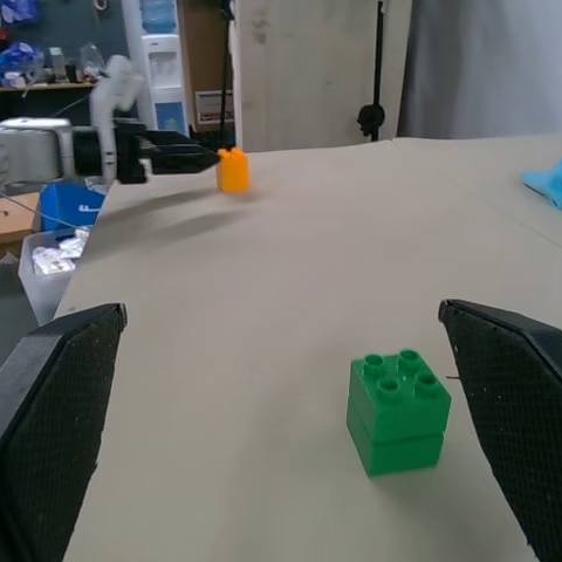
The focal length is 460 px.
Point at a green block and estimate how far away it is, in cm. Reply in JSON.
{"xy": [399, 398], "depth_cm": 18.3}
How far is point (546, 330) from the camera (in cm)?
7.7
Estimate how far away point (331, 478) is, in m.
0.194
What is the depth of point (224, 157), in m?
0.486
